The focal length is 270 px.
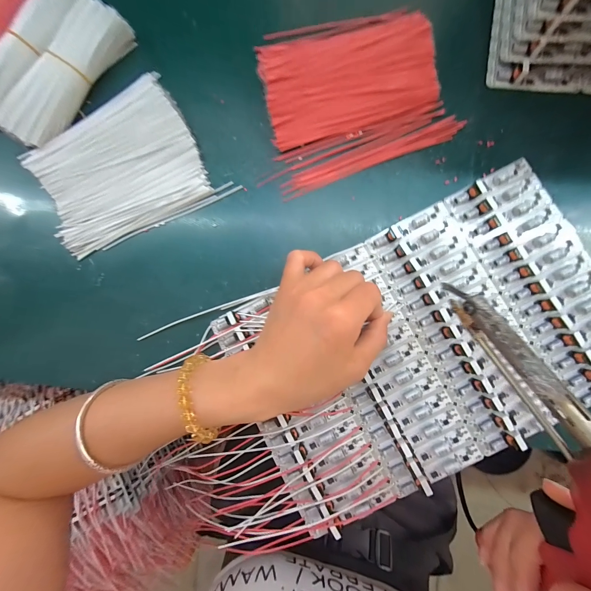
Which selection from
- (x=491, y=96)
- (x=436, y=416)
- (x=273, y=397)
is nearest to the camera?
(x=273, y=397)

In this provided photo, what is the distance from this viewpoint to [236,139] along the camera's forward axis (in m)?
0.257

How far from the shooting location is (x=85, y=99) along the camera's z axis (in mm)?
266

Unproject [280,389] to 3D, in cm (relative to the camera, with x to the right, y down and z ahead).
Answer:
(-0.9, 5.8, 16.8)

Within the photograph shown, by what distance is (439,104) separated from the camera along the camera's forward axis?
0.779ft

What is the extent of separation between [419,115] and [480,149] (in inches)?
2.36

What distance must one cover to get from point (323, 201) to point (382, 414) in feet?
0.601

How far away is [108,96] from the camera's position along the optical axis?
270 mm

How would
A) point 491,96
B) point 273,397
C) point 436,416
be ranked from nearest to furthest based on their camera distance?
point 273,397, point 436,416, point 491,96

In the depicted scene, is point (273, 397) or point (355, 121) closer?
point (273, 397)

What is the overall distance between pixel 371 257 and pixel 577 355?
170 millimetres

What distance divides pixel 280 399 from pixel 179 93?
0.299m

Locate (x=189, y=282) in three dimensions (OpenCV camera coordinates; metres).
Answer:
(-0.098, -0.012, 0.250)

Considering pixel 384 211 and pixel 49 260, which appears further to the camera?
pixel 49 260

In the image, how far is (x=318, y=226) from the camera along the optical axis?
240 millimetres

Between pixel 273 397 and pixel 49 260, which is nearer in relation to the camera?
pixel 273 397

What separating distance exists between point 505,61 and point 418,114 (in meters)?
0.081

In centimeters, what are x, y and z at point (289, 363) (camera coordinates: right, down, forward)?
(-0.4, 4.2, 16.9)

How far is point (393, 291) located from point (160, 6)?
0.426 m

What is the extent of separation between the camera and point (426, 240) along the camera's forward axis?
8.80 inches

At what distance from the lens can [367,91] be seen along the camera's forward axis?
0.238m

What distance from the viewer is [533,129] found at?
0.760 ft

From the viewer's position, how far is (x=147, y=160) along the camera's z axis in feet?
0.835
